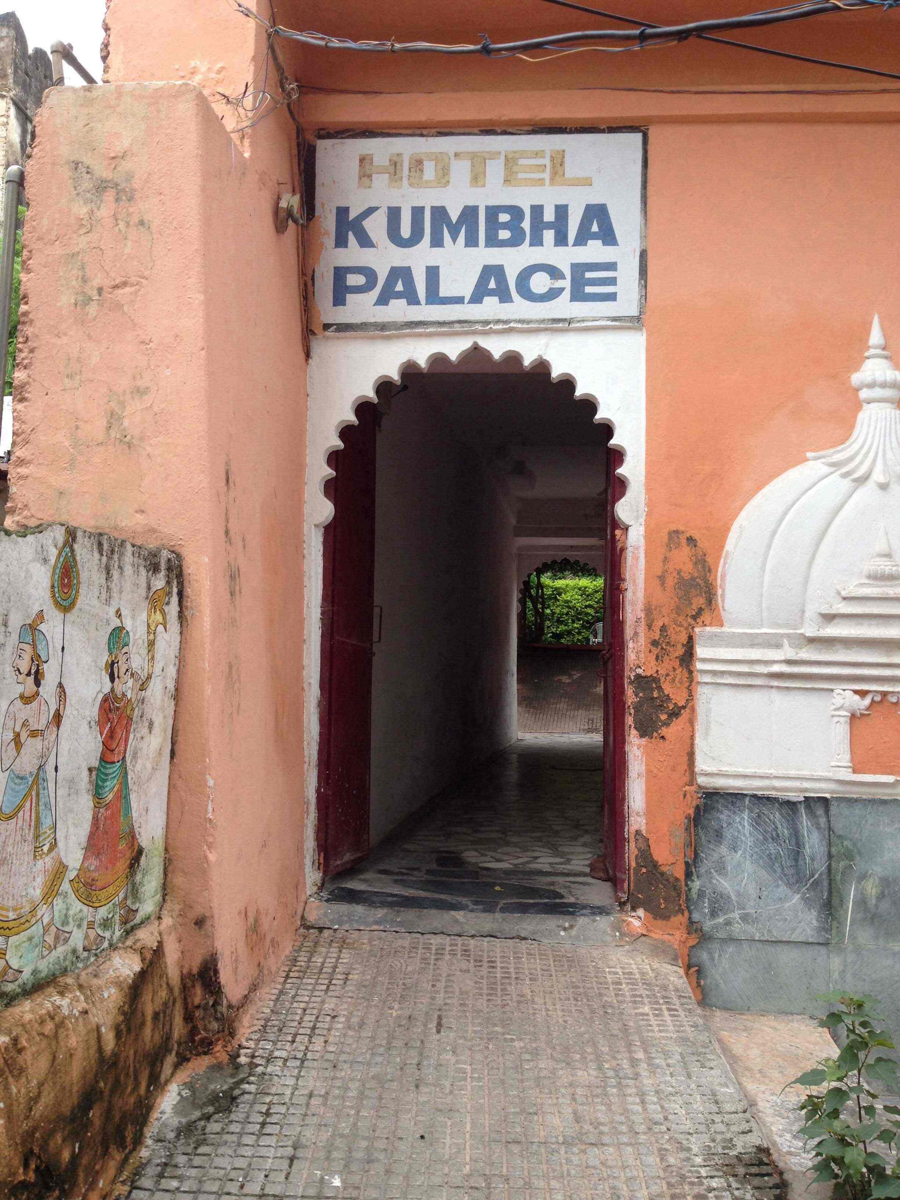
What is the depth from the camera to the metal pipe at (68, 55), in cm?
364.5
